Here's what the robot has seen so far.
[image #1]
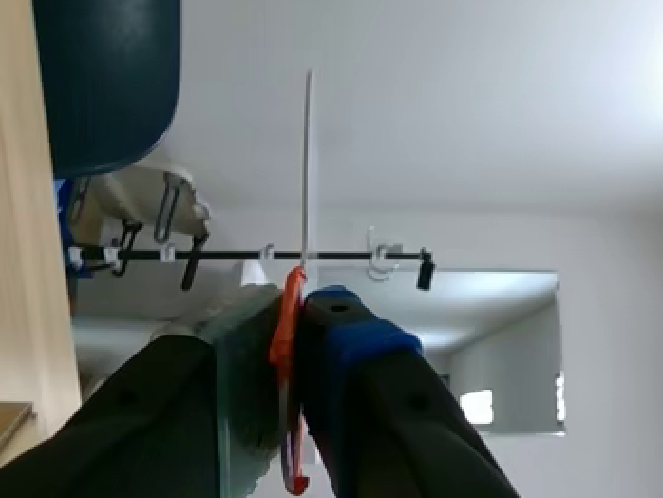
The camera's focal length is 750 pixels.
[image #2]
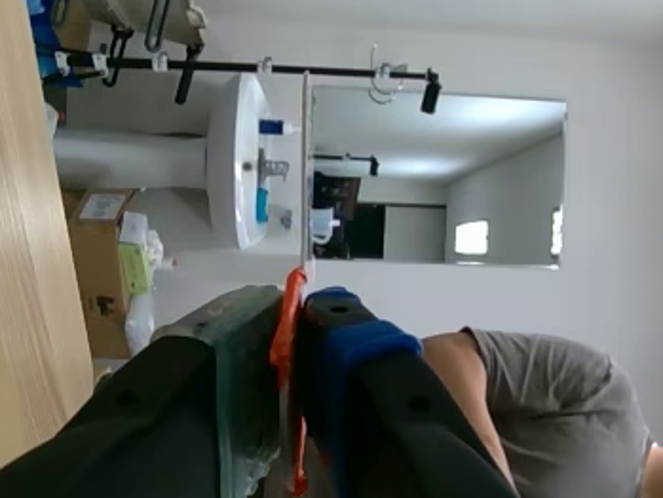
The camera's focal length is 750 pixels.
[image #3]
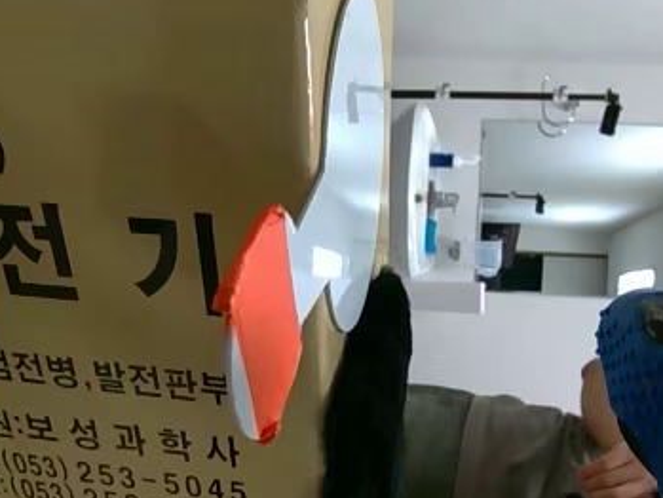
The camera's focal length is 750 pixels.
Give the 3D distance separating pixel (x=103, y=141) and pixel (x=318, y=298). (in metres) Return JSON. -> {"estimate_m": 0.05}
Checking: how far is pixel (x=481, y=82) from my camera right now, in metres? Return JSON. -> {"estimate_m": 2.53}
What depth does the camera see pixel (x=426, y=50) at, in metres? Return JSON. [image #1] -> {"estimate_m": 1.65}
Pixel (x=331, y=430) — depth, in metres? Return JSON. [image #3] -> {"estimate_m": 0.15}
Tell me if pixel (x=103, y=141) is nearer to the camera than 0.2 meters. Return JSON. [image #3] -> {"estimate": true}
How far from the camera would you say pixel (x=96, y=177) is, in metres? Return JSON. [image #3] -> {"estimate_m": 0.13}
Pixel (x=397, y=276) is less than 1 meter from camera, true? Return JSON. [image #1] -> {"estimate": false}
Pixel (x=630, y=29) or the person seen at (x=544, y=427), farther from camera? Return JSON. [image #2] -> {"estimate": "pixel (x=630, y=29)"}
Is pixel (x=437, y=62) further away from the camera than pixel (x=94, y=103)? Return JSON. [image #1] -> {"estimate": true}
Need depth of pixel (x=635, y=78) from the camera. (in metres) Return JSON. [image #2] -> {"estimate_m": 2.51}
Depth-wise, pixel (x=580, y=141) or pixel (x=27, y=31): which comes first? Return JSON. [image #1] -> {"estimate": "pixel (x=27, y=31)"}
